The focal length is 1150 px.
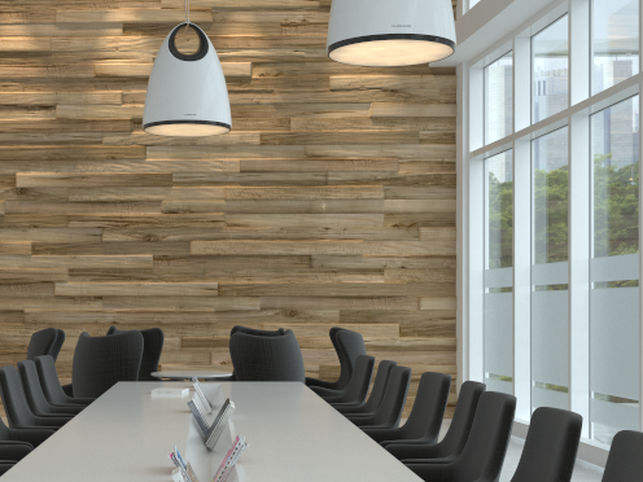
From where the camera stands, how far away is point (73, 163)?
14.1 meters

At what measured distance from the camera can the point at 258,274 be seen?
1411cm

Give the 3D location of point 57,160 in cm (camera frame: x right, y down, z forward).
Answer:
(-326, -101, 1404)

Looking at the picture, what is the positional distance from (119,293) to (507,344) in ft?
15.3

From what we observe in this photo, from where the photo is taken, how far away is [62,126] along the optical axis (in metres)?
14.0

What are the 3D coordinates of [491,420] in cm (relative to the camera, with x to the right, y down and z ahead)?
(74, 78, 506)

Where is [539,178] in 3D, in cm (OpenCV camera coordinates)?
(224, -64, 1223)

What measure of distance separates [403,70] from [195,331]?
409 cm

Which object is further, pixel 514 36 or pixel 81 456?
pixel 514 36

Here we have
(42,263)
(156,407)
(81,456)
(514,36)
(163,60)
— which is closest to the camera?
(81,456)

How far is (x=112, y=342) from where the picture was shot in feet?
32.0

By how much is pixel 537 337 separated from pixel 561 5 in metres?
3.35

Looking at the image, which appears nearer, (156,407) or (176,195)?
(156,407)

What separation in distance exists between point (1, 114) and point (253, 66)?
10.4 ft

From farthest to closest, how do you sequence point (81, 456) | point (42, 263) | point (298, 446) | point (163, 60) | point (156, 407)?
point (42, 263) → point (163, 60) → point (156, 407) → point (298, 446) → point (81, 456)

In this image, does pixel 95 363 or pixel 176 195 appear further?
pixel 176 195

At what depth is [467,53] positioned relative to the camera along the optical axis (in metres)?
13.7

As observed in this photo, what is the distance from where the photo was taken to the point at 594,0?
1091 centimetres

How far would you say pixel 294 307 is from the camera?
14128 millimetres

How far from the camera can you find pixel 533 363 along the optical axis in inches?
484

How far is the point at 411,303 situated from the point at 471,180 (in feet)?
5.39

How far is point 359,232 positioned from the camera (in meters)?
14.2

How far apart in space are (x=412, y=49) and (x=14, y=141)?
24.6ft
